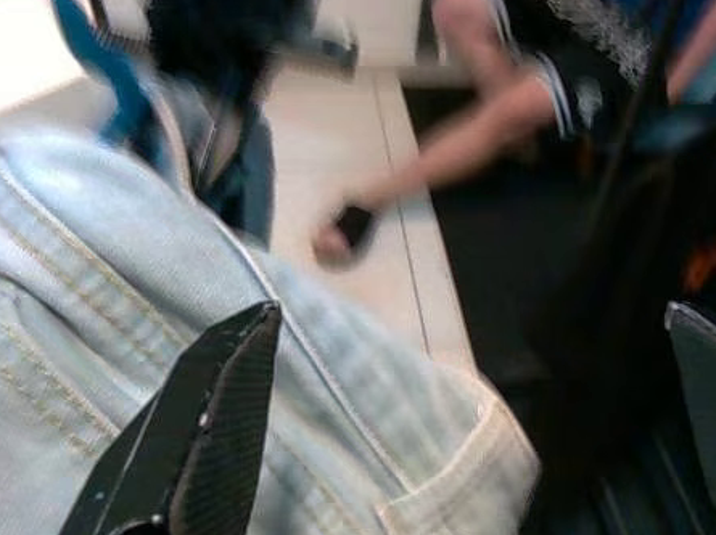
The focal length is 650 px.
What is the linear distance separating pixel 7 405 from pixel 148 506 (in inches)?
3.00

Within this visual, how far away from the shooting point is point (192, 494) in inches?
2.96

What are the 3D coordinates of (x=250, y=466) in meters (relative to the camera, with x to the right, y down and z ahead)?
(-0.015, 0.028, 0.096)

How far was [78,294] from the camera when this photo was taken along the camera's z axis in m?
0.15

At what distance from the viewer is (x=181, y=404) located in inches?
3.30

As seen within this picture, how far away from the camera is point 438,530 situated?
18.7 cm

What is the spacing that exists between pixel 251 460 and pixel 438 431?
109 mm

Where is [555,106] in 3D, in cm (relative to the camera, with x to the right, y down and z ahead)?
(33.3, -27.1, 105.3)

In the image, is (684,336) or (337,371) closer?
(684,336)

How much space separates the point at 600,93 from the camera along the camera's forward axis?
1.04m

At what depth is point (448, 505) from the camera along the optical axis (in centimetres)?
19.1

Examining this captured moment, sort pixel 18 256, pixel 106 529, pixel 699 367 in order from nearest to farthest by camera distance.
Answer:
pixel 106 529 → pixel 699 367 → pixel 18 256

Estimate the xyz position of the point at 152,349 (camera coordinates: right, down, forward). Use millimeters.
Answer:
(-44, 18, 147)

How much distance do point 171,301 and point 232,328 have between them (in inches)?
2.08

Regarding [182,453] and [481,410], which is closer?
[182,453]

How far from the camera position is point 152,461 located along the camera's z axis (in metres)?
0.08

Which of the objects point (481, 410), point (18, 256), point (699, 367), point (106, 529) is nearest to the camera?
point (106, 529)

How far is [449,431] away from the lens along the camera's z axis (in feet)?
0.65

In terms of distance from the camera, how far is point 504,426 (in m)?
0.21

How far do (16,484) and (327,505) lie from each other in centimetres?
7.0

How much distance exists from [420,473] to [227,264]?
0.282 ft

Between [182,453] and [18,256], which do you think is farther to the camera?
[18,256]
